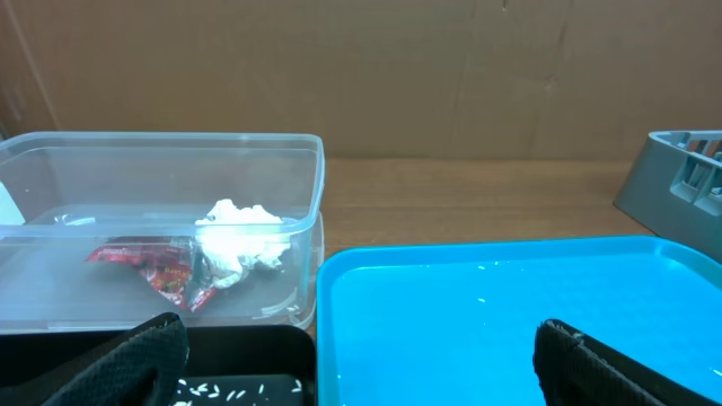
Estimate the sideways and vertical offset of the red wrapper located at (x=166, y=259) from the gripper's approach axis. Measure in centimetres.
left: 14 centimetres, then down: 8 centimetres
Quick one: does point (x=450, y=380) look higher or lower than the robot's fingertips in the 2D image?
lower
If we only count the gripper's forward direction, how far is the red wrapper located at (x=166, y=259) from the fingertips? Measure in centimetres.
about 15 centimetres
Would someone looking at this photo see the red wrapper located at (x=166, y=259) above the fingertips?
yes
